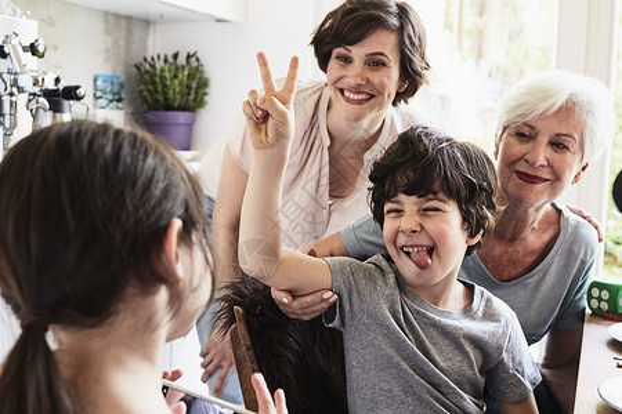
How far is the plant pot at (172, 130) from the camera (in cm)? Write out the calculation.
Endpoints: (142, 119), (195, 119)
True size ≈ 20.3 cm
Size in the image = 195 - 142 = 53 px
Focal length ≈ 720 px
Distance from the camera = focal length * true size / size in the image = 720 * 20.3 / 53 = 275.8 cm
